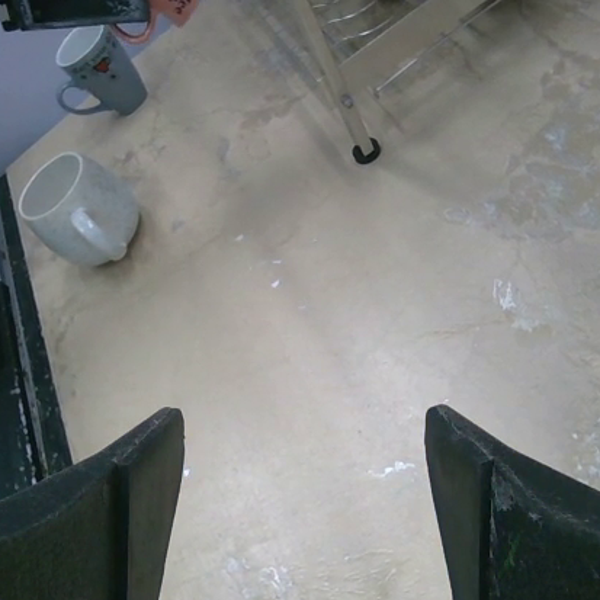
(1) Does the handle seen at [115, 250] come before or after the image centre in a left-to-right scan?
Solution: before
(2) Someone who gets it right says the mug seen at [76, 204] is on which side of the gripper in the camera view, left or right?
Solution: left
